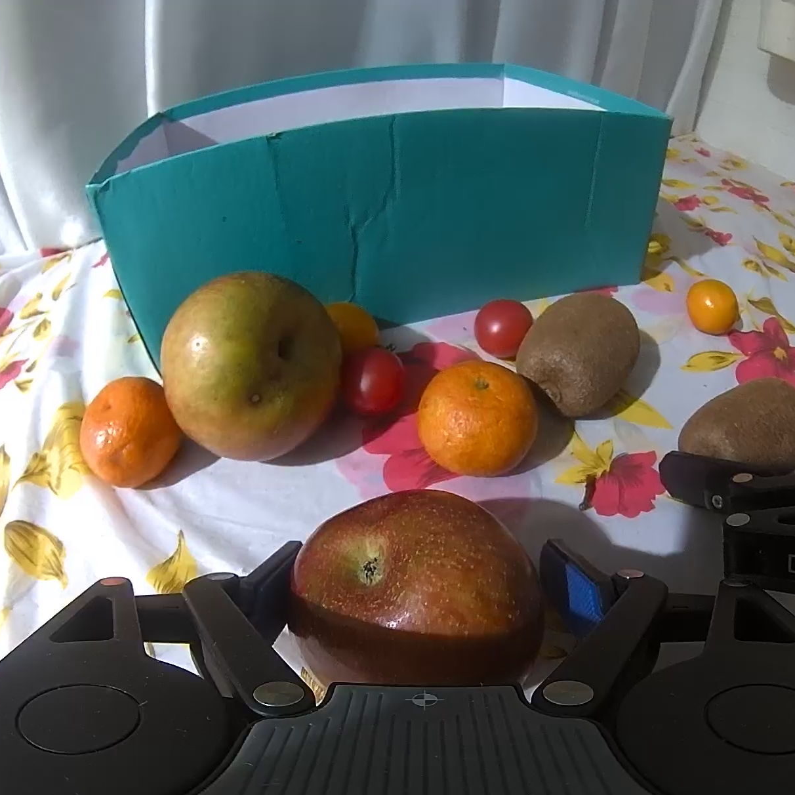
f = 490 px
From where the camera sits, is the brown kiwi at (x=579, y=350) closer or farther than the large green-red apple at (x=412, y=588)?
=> Farther
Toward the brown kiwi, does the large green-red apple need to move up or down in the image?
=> Up
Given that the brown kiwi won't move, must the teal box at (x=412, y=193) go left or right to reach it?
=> Right
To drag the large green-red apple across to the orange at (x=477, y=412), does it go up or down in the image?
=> Up
